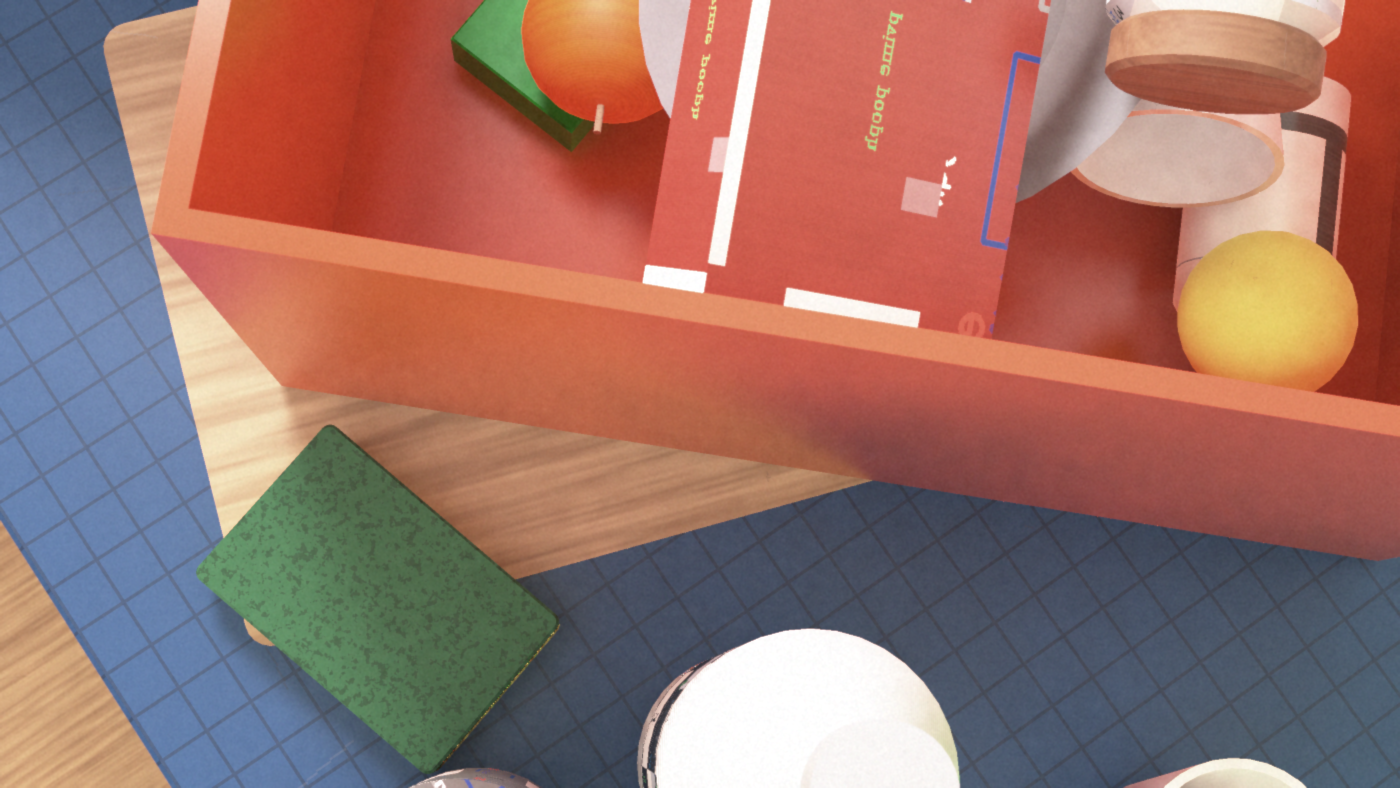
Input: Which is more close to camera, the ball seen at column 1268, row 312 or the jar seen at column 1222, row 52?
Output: the jar
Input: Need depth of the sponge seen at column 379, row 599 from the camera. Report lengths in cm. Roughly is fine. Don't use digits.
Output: sixty-five centimetres
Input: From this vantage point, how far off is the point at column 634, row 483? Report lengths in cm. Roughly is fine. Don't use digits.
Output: sixty-nine centimetres
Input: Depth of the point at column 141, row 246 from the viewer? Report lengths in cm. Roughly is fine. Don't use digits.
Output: sixty-nine centimetres
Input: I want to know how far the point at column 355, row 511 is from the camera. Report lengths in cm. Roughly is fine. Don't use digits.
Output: sixty-six centimetres
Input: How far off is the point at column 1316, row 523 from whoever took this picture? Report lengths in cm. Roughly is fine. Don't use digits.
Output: sixty-four centimetres
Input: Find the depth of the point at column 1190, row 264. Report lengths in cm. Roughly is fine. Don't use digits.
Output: sixty-eight centimetres
